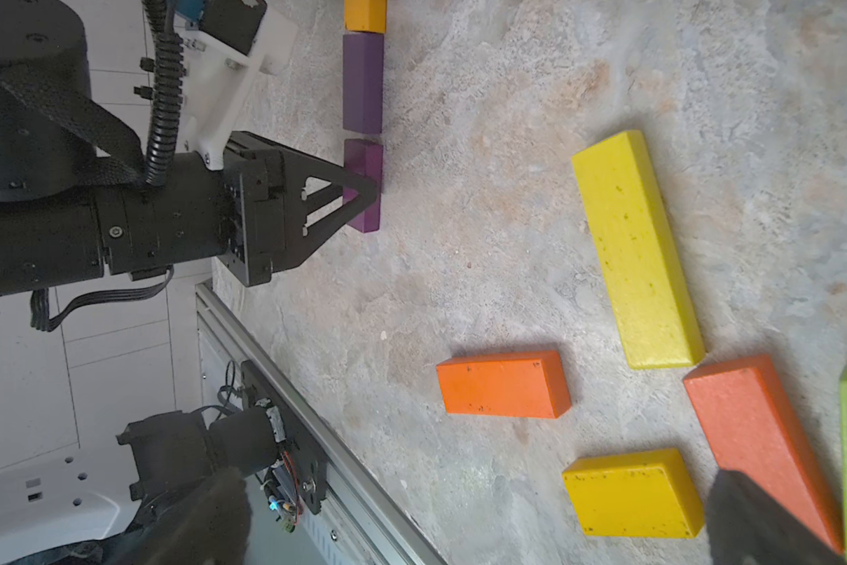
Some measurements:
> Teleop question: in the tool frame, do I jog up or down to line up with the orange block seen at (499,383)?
down
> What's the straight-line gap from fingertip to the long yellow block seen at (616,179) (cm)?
about 13.5cm
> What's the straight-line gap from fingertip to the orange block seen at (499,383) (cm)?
about 17.0cm
